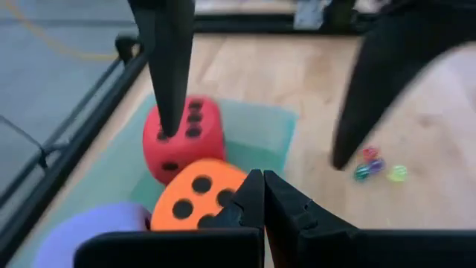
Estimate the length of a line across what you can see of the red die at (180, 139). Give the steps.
Actual span ≈ 7.9 cm
Edge pixels: (143, 151), (221, 127)
Span in the image = √((221 − 143)² + (151 − 127)²) = 82 px
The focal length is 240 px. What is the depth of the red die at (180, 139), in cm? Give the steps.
Depth = focal length × actual span / span in the image = 240 × 7.9 / 82 = 23.1 cm
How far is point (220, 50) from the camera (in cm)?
46.3
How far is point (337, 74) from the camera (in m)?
0.39
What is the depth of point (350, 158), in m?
0.11
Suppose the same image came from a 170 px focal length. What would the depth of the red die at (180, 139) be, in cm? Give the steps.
Depth = focal length × actual span / span in the image = 170 × 7.9 / 82 = 16.4 cm
